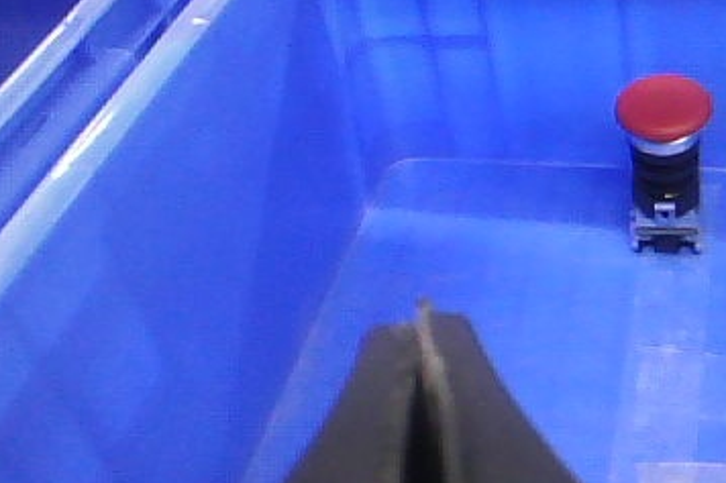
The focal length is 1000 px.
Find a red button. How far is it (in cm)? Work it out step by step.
Pixel: (661, 109)
Opposite edges: (616, 108), (712, 108)
Span in the image = 712 − 616 = 96 px
True span ≈ 3.8 cm
Distance from the camera = focal length × true span ÷ span in the image = 1000 × 3.8 ÷ 96 = 39.6 cm
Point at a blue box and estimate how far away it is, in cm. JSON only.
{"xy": [368, 129], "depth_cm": 51.3}
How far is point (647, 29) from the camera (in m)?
0.450
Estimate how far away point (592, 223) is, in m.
0.478
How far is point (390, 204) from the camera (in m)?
0.516
